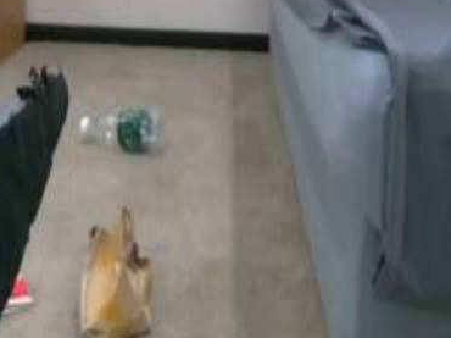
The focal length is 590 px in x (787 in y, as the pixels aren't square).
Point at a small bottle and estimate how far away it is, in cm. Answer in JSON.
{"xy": [129, 129], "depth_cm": 121.2}
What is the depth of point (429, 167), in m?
0.510
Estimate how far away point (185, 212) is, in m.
1.030
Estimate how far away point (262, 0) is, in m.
2.039
